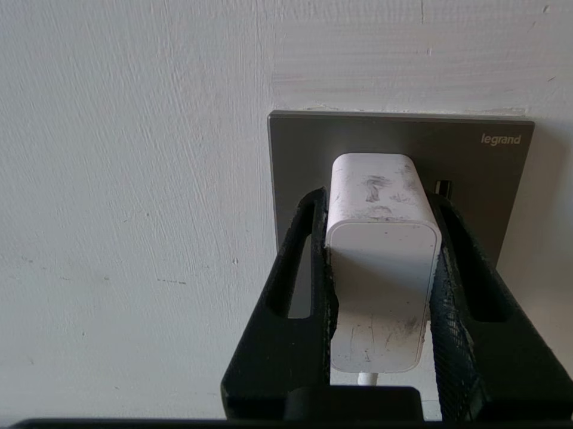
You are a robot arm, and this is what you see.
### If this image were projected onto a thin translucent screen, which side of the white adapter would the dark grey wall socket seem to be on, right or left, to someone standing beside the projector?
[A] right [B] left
A

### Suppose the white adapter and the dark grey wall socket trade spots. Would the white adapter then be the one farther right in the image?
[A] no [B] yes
B

